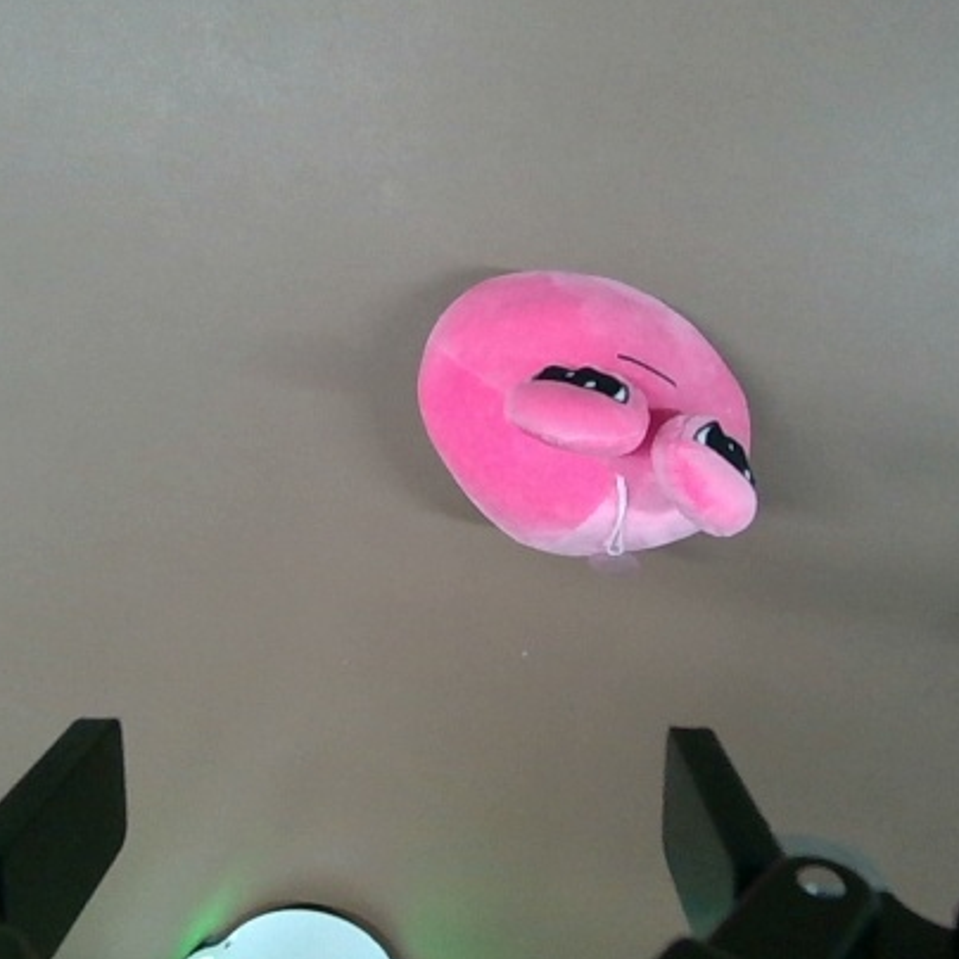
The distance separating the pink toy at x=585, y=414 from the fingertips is 26.1 centimetres.
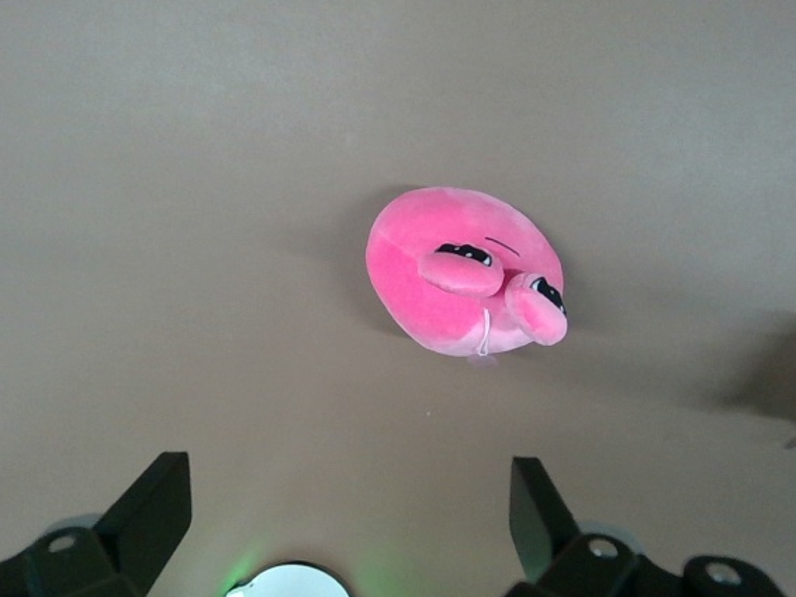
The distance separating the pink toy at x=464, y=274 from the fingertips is 25.8 centimetres.
